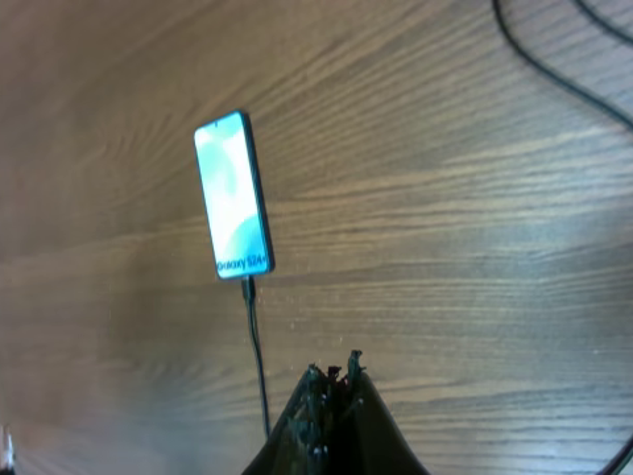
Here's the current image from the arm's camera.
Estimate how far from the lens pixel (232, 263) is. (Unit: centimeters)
43.7 cm
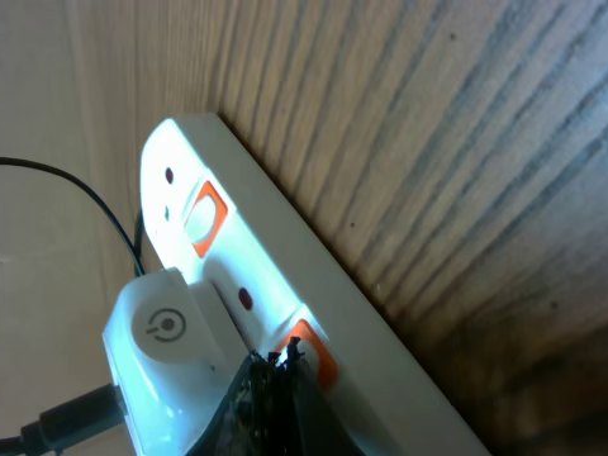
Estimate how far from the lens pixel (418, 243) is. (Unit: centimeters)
9.2 cm
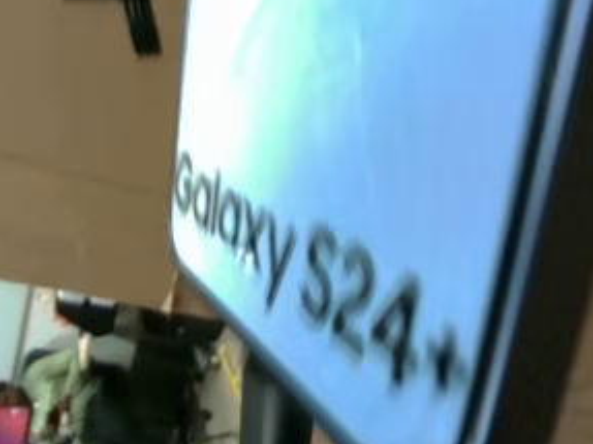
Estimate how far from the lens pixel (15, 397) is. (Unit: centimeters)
292.6 cm
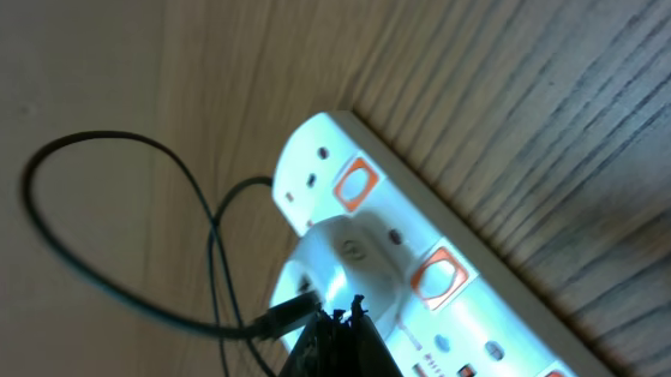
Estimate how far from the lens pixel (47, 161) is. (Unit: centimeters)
42.5 cm
